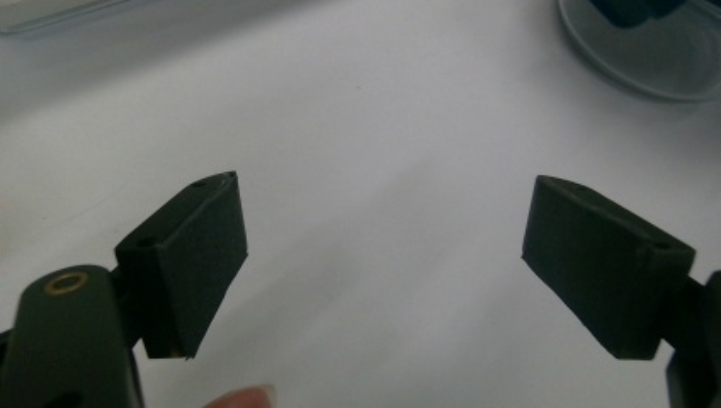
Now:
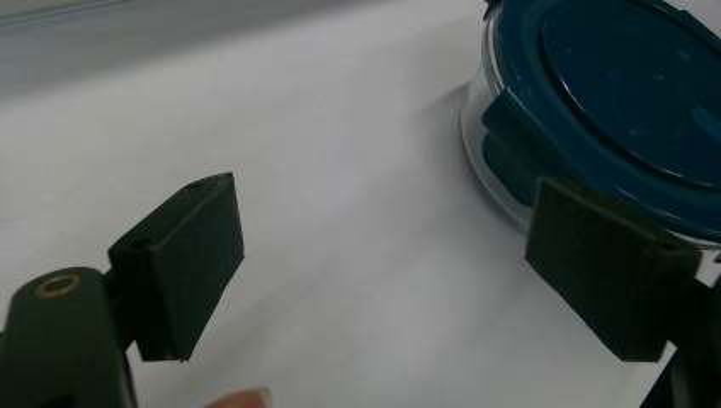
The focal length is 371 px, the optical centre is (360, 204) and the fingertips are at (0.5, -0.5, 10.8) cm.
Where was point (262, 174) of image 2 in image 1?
[300, 164]
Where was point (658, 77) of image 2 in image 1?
out of view
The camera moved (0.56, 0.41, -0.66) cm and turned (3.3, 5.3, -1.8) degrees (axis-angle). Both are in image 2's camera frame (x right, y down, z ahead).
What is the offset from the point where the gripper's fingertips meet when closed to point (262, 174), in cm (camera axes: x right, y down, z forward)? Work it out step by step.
In image 1: (300, 164)
Lens distortion: small
With the camera's turn undone = (300, 164) rotated by (-3.3, -5.3, 1.8) degrees = (265, 183)
Parallax in y = 183 - 174 = 9 px, too small to triangulate
Depth ≈ 17.0 cm
Right of the camera = (x - centre x) · depth / focal length = (262 - 360) · 17.0 / 371 = -4.5 cm
Down from the camera = (y - centre y) · depth / focal length = (174 - 204) · 17.0 / 371 = -1.4 cm
Offset = (right, down, depth) - fingertips = (-4.5, -1.4, 17.0) - (0.5, -0.5, 10.8) = (-5.0, -0.9, 6.2) cm
Between the fingers? no
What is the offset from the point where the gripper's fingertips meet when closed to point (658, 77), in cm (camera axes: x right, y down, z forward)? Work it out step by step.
In image 1: out of view, so can't triangulate
Depth ≈ 15.8 cm
Right of the camera ≈ 12.9 cm
Down from the camera ≈ -5.5 cm
Offset = (right, down, depth) - fingertips = (12.9, -5.5, 15.8) - (0.5, -0.5, 10.8) = (12.4, -5.0, 5.0) cm
Between the fingers? no
